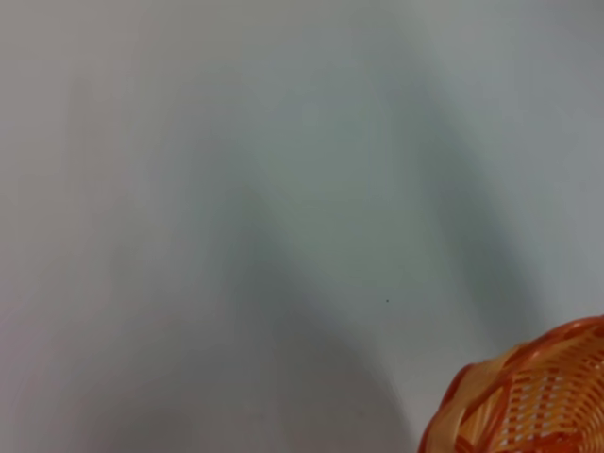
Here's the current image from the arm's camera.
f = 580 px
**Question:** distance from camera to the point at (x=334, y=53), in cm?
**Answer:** That's 36.1 centimeters.

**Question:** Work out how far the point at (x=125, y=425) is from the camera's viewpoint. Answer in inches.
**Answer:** 10.4 inches.

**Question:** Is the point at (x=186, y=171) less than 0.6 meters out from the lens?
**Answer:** yes

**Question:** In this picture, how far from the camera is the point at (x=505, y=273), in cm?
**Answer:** Looks like 37.3 centimeters.

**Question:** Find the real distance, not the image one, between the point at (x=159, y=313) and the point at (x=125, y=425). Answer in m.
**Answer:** Best guess: 0.052 meters.

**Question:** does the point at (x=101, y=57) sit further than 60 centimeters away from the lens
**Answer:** no

